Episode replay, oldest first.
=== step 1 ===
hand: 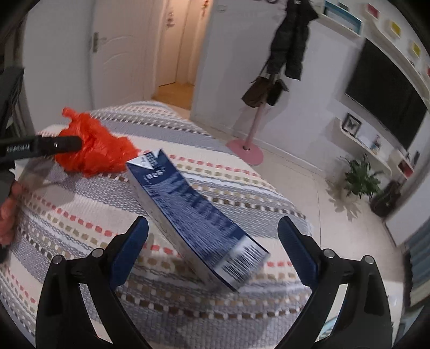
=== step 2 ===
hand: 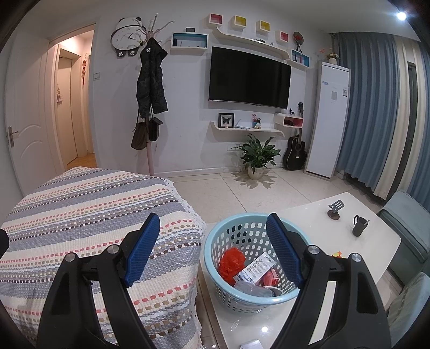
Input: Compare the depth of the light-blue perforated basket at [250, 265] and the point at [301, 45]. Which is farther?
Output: the point at [301, 45]
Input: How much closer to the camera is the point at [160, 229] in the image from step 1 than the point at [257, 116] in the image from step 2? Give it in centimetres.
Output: 174.6 cm
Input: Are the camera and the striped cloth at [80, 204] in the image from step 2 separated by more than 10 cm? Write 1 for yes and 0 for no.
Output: 1
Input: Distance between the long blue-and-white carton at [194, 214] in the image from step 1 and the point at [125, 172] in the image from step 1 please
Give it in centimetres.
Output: 12.1 cm
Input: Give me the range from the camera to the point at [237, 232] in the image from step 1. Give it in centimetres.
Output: 10.7 cm
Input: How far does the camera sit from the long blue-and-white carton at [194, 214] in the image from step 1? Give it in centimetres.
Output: 11.0 cm
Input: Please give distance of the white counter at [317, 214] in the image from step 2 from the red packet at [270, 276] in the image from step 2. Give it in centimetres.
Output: 58.9 cm
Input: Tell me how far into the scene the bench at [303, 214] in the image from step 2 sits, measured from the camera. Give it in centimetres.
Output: 80.1 cm
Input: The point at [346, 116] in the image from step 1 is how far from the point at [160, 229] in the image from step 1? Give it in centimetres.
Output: 162.3 cm
